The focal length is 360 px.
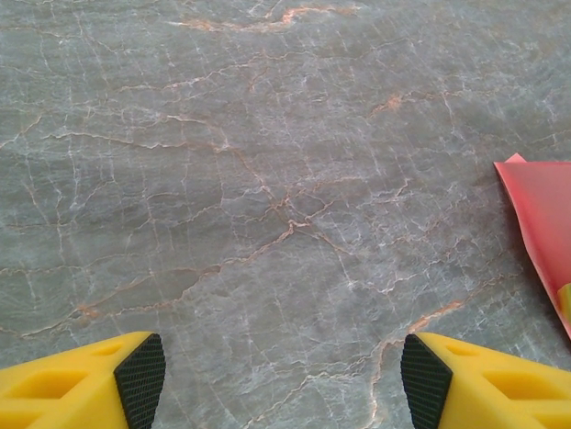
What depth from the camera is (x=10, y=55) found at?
8.11 inches

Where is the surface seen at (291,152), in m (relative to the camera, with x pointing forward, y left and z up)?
(0.252, -0.004, 0.043)

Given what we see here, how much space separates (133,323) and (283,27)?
0.247m

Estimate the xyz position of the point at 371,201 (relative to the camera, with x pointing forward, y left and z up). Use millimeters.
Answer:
(261, -62, 9)

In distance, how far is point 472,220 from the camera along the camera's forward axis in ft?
0.951

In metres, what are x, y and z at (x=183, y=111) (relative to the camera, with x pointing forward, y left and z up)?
(0.233, 0.066, 0.067)

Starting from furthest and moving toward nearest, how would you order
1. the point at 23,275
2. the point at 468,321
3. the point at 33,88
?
the point at 468,321, the point at 33,88, the point at 23,275

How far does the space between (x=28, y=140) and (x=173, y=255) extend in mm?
101

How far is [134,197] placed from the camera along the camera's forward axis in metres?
0.203

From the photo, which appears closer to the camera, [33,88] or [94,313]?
[94,313]

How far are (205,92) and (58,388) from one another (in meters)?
0.210

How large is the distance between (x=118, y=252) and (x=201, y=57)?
14.8cm

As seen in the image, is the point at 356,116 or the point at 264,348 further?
the point at 356,116

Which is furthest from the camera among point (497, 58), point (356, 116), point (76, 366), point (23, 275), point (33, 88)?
point (497, 58)

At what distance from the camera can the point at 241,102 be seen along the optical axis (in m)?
0.251

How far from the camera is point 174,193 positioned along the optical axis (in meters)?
0.212

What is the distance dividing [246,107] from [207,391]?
179mm

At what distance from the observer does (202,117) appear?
23.6 centimetres

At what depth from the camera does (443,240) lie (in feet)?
0.893

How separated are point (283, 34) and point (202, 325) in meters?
0.230

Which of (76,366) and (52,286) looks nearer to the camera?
(76,366)

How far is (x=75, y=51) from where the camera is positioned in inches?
8.70

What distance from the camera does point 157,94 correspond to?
0.230 m
